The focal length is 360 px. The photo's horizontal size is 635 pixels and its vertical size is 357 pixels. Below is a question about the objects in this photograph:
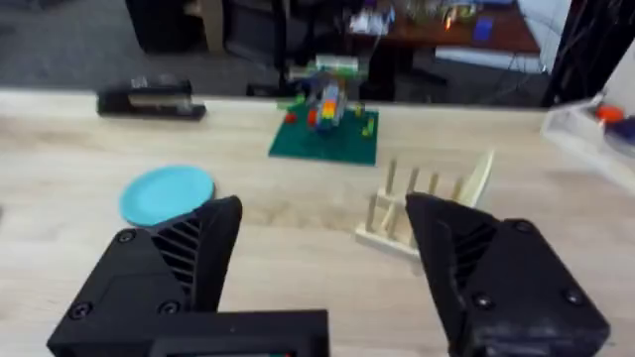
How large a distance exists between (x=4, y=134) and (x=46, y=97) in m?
0.13

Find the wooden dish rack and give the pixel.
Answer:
[409,223]

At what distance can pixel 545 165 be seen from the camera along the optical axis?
53.3cm

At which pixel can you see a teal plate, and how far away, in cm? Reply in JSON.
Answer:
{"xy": [167, 193], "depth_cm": 47.1}

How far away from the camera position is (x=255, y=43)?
1975mm

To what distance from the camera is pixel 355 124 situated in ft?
2.00

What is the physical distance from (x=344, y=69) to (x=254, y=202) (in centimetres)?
24.1

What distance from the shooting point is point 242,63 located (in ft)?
10.40

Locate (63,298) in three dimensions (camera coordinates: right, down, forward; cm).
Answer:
(-25.5, 12.4, 35.8)

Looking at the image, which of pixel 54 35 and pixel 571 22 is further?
pixel 54 35

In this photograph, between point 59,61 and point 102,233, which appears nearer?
point 102,233

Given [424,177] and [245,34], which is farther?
[245,34]

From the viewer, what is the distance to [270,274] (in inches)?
15.06

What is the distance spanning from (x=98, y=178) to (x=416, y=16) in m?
1.27

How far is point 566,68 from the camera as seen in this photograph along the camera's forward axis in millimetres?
2230

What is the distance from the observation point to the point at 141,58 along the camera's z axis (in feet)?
10.72

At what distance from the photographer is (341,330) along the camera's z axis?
0.34 metres

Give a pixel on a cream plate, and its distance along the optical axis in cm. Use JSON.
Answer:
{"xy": [479, 178], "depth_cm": 33.3}

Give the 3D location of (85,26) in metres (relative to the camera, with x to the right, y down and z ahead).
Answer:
(-2.587, -1.614, 3.971)

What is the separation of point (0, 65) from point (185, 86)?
143.85 inches
